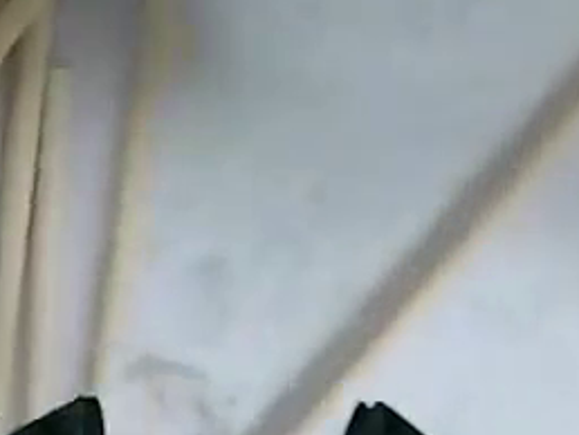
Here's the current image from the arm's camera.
**Need depth of the single chopstick seen at (438, 254) from the camera. Report lengths in m. Digits only.**
0.196

**distance from camera to the spot at pixel (425, 115)? Report lengths in m. Digits only.**
0.196

**Can you tell how far the spot at pixel (286, 200) is from the camera? Report lengths in m. Digits only.**
0.191

**please estimate depth for the spot at pixel (324, 110)
Report lengths in m. Digits only.**
0.192

**Let me know the depth of the spot at pixel (173, 211). Report lengths in m. Digits only.**
0.188

